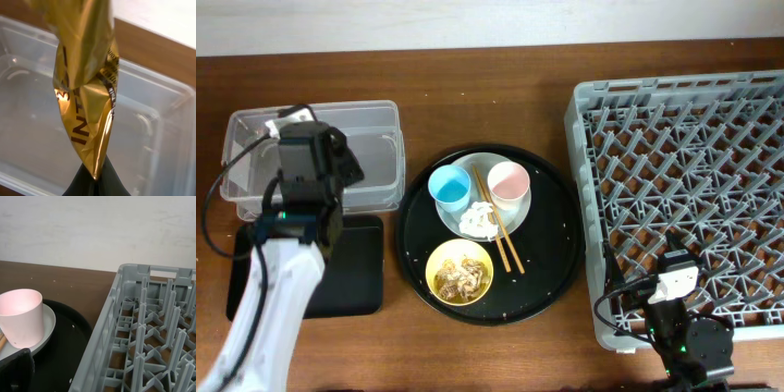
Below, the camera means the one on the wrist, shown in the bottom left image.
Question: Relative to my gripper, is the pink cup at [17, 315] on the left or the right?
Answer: For the pink cup at [17, 315], it's left.

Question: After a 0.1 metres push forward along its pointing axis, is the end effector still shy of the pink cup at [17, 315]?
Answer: Yes

